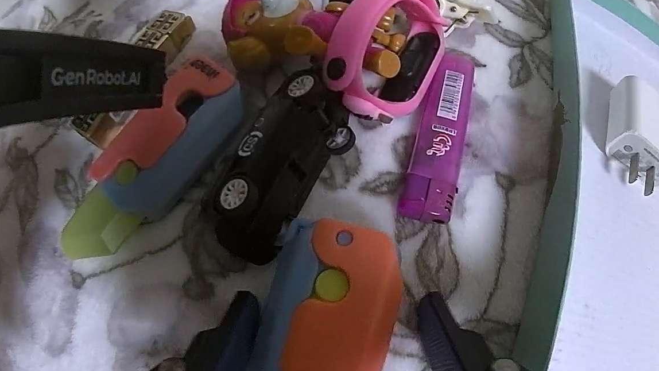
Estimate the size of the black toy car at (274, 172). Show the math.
True size ≈ 6.3 cm
Opposite edges: (223, 246), (331, 92)
Size in the image = √((331 − 223)² + (246 − 92)²) = 188 px
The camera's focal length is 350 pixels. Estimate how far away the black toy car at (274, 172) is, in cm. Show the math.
Depth = focal length × true size ÷ size in the image = 350 × 6.3 ÷ 188 = 11.7 cm
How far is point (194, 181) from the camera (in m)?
0.137
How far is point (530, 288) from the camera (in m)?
0.118
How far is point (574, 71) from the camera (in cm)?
12.0
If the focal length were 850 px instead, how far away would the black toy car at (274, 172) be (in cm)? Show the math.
Depth = focal length × true size ÷ size in the image = 850 × 6.3 ÷ 188 = 28.5 cm
